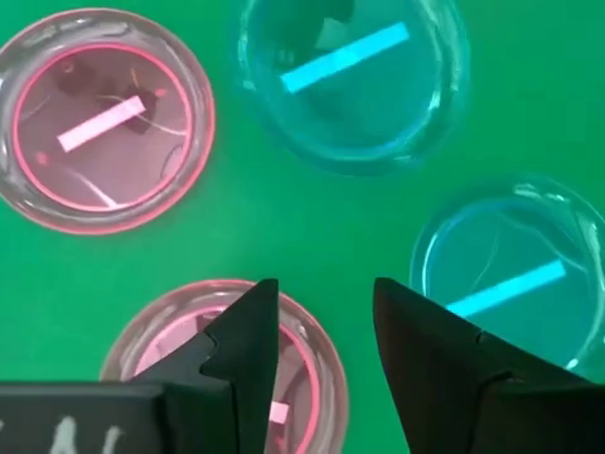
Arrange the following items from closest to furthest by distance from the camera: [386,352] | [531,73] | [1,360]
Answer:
[386,352]
[1,360]
[531,73]

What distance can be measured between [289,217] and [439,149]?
122mm

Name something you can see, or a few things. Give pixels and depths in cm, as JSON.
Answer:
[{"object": "translucent pink plate", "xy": [300, 366], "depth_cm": 26.7}]

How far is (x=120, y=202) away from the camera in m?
0.272

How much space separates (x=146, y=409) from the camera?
3.5cm

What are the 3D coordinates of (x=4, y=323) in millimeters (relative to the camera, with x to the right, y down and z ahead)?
(-195, 63, 256)

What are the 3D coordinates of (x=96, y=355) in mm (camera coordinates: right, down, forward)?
(-135, 83, 259)

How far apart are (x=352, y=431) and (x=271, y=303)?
21.8 centimetres

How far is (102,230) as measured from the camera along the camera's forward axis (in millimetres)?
268

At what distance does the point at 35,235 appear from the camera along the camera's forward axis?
10.45 inches

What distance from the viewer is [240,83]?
29.4cm

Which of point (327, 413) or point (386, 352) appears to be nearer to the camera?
point (386, 352)

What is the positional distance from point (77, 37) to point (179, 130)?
3.88 inches

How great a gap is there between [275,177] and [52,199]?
0.151m

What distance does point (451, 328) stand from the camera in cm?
7.6

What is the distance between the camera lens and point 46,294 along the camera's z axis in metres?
0.261

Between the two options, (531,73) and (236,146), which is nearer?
(236,146)

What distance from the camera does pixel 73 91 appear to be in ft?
0.916
